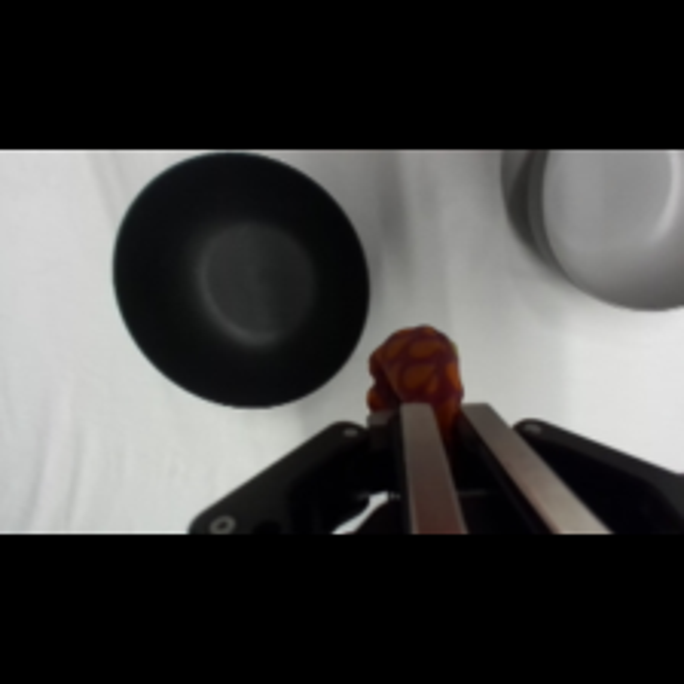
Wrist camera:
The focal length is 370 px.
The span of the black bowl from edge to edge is 7 inches.
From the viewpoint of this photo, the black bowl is 12 inches away.
